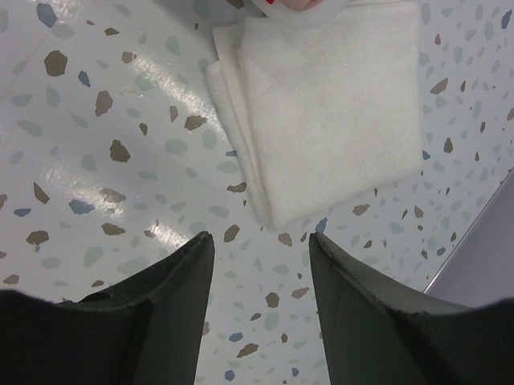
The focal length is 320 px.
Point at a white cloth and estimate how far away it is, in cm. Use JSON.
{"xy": [318, 108], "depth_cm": 28.4}
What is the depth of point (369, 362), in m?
0.068
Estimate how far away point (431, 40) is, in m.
0.341
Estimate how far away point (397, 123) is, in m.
0.309
